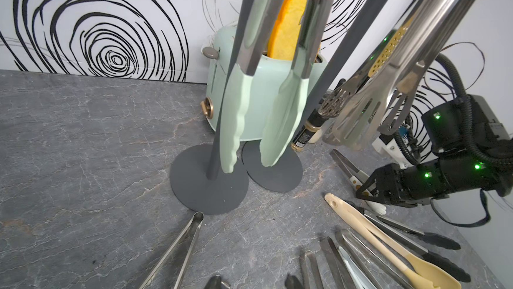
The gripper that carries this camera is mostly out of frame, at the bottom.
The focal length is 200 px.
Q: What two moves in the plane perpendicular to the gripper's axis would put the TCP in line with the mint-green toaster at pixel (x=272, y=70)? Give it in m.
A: right 0.033 meters, then up 0.079 meters
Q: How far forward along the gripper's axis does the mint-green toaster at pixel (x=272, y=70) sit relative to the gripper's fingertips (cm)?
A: 28.5 centimeters
